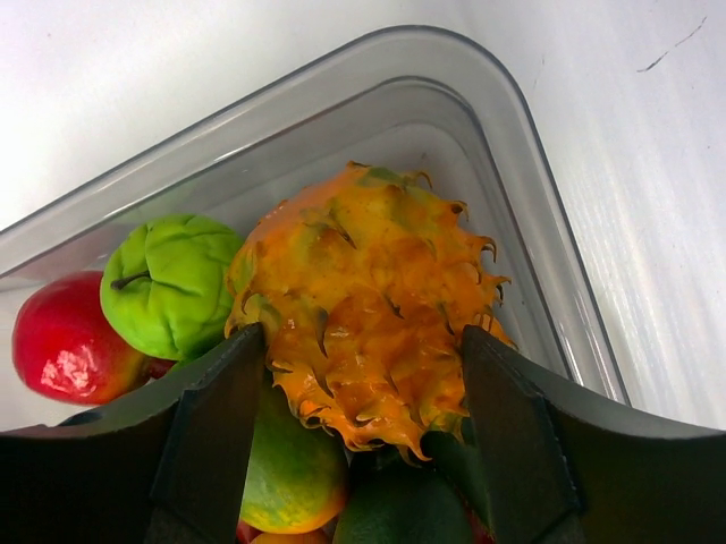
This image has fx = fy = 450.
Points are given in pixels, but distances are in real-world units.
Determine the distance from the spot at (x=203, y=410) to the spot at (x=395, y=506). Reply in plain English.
The spot at (x=203, y=410) and the spot at (x=395, y=506) are 0.109m apart.

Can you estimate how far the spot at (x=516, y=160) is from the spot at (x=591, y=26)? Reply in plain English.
The direct distance between the spot at (x=591, y=26) and the spot at (x=516, y=160) works out to 0.112m.

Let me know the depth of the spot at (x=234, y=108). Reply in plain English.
The camera sees the spot at (x=234, y=108) at a depth of 0.154m.

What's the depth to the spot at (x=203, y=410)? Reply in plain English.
The z-distance from the camera to the spot at (x=203, y=410) is 0.090m.

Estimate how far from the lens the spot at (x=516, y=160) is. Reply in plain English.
The spot at (x=516, y=160) sits 0.142m from the camera.

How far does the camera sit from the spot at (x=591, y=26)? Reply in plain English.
The camera is separated from the spot at (x=591, y=26) by 0.202m.

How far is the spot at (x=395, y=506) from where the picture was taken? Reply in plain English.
Looking through the camera, the spot at (x=395, y=506) is about 0.169m away.

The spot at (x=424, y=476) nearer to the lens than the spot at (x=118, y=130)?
yes

